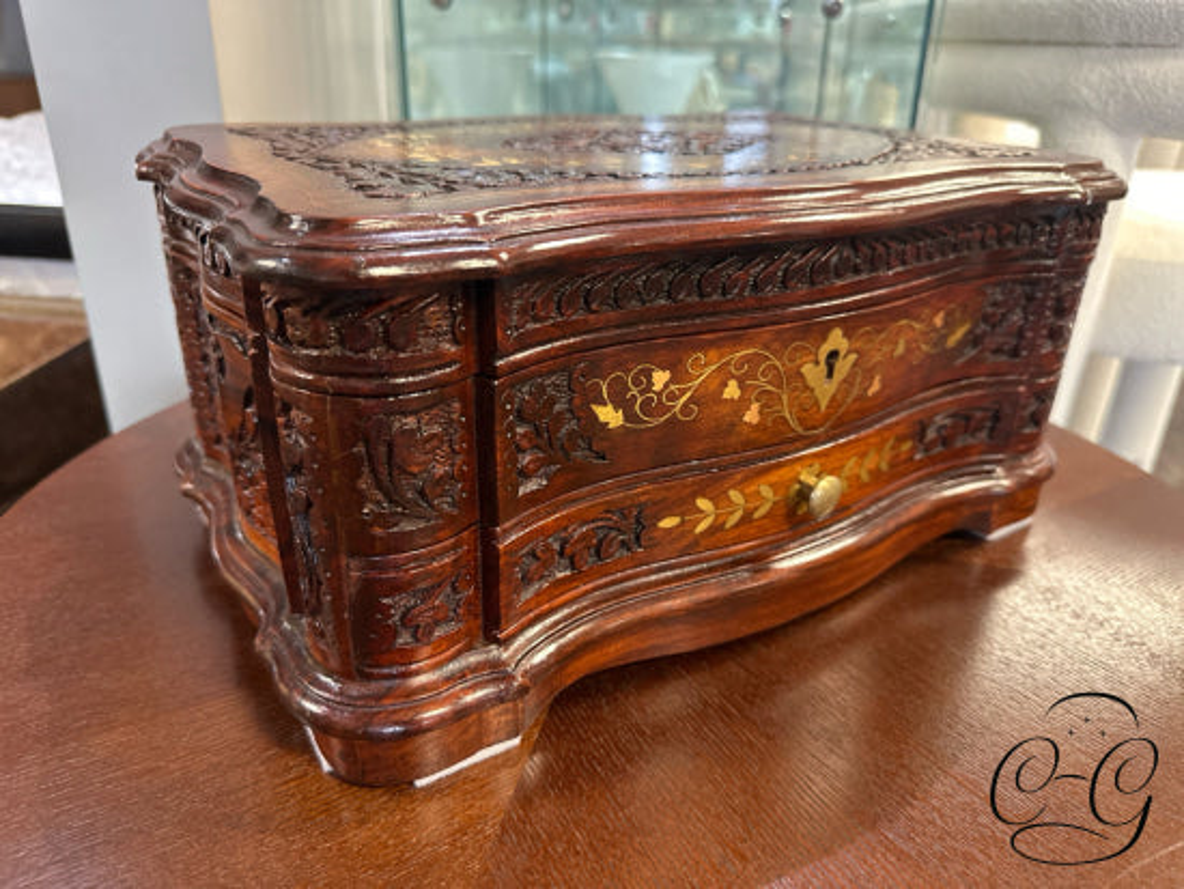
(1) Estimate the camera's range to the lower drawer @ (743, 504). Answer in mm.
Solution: 498 mm
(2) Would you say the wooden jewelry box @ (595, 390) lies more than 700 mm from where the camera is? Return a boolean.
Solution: false
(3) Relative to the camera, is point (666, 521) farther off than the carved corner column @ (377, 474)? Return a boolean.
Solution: true
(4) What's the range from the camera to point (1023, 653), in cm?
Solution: 52.0 cm
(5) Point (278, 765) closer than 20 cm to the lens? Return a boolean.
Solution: false
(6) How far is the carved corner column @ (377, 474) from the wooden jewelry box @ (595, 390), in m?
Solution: 0.085 m
